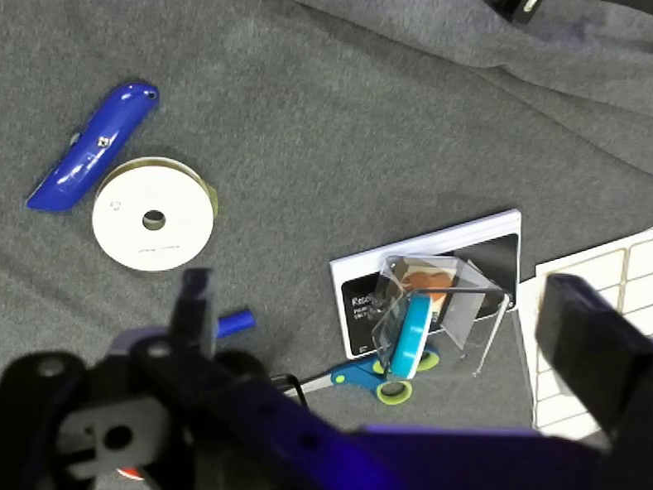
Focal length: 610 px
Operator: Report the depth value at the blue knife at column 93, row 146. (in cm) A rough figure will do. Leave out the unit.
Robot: 47
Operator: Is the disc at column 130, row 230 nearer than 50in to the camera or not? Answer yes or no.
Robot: Yes
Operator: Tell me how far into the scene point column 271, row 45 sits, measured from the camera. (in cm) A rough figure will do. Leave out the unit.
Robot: 48
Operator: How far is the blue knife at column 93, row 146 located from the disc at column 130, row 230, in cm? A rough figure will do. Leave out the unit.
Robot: 8
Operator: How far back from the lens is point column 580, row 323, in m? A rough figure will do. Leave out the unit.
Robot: 0.15
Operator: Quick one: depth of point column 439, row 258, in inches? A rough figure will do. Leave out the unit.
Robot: 24
